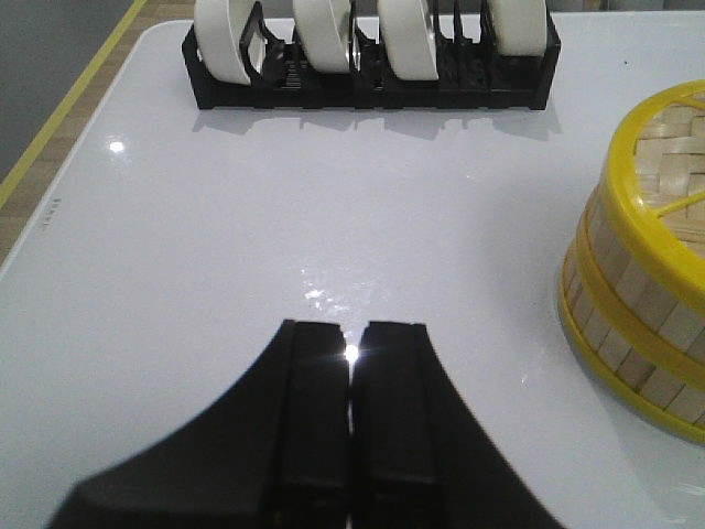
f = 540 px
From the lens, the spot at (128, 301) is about 18.0 in away.
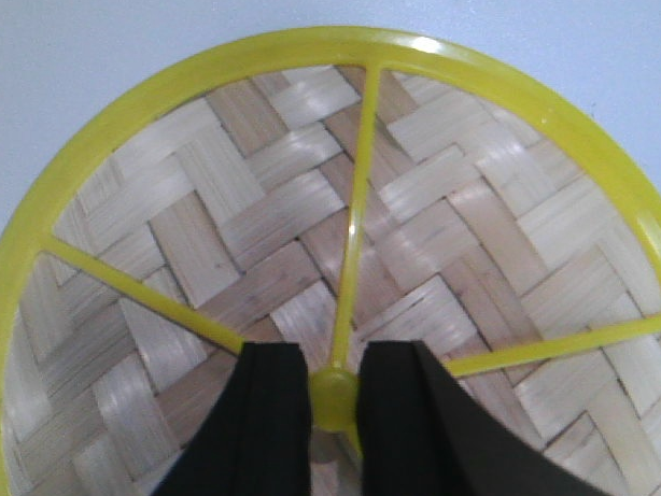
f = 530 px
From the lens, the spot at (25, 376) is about 5.8 in away.
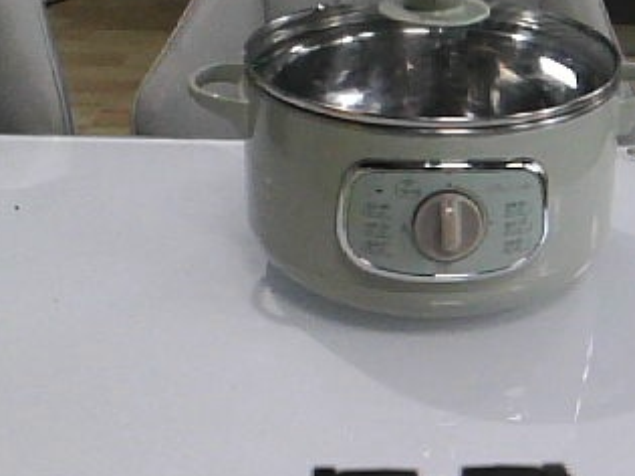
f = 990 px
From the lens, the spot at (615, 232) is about 28.1 in away.
